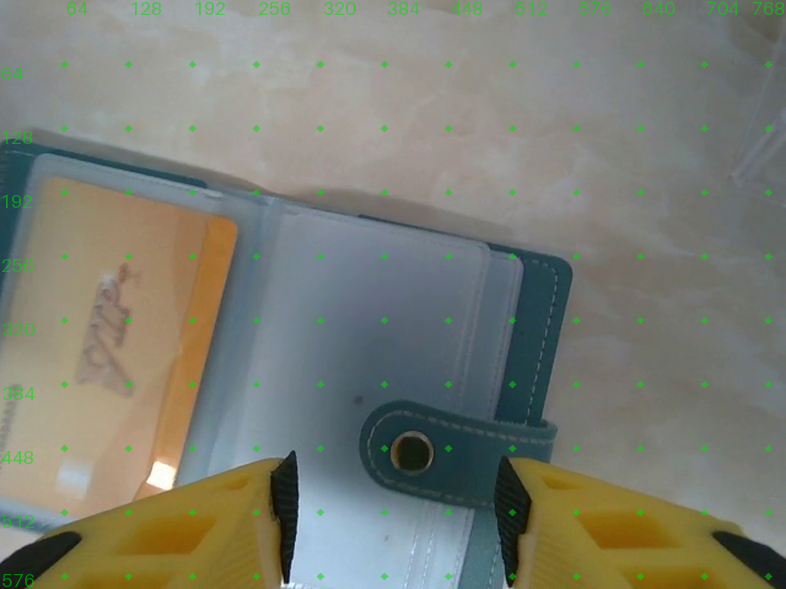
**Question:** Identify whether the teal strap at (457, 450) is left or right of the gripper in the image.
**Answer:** right

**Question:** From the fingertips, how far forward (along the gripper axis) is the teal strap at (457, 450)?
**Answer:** about 2.0 cm

